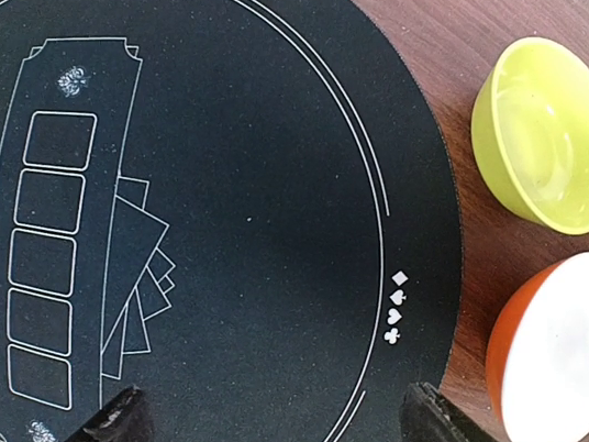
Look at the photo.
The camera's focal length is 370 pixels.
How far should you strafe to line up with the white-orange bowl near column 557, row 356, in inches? Right by 6.5 in.
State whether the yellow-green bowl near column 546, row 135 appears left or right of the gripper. Right.
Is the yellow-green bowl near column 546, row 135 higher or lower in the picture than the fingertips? Higher.
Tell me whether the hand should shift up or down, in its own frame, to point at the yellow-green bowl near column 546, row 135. Up.
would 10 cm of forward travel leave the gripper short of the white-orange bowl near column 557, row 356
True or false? False.
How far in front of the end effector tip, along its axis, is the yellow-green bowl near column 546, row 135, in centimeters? 13.9 cm.
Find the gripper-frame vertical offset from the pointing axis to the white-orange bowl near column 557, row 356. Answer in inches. Down by 2.2 in.
